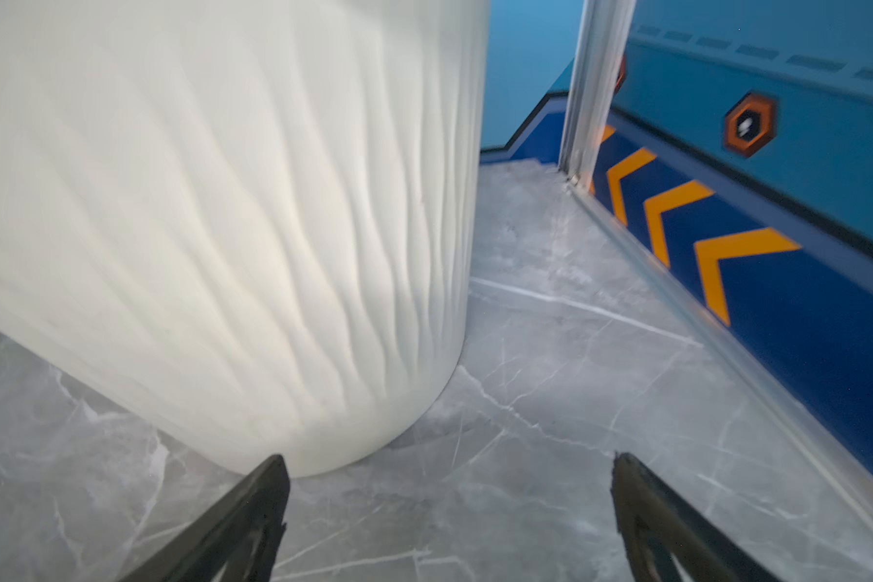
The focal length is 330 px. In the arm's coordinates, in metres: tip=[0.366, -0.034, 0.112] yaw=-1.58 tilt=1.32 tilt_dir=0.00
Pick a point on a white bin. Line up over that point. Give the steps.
White bin: pixel (220, 227)
Spot straight below the gripper: (462, 561)
Error right in the image: about -0.055 m
Error up in the image: about 0.031 m
Image right, in the arm's axes = (cos(yaw), sin(yaw)) = (cos(-1.58), sin(-1.58)) = (-0.009, -1.000)
Image up, in the arm's axes = (-sin(yaw), cos(yaw)) = (1.000, -0.009)
Move = error right * image right + error up * image up = -0.055 * (-0.009, -1.000) + 0.031 * (1.000, -0.009) = (0.031, 0.055) m
Goal = tip + move = (0.366, -0.034) + (0.031, 0.055) = (0.397, 0.021) m
Distance to move = sqrt(0.031^2 + 0.055^2) = 0.063 m
Lined up before moving (within 0.02 m)? 0.063 >= 0.02, so no
